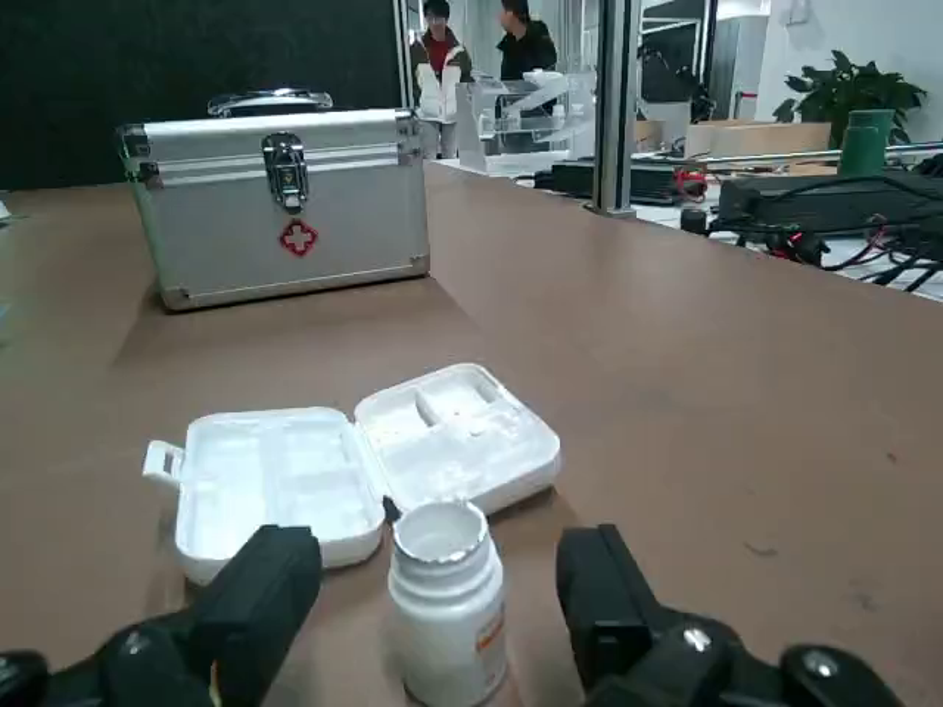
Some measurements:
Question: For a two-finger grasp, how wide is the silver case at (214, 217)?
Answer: The silver case at (214, 217): about 15.3 cm.

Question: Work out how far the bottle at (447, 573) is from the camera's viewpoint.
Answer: 14.8 cm, roughly.

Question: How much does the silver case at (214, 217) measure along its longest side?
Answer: Probably 24.2 cm.

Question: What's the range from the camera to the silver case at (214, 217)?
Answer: It's roughly 48.5 cm from the lens.

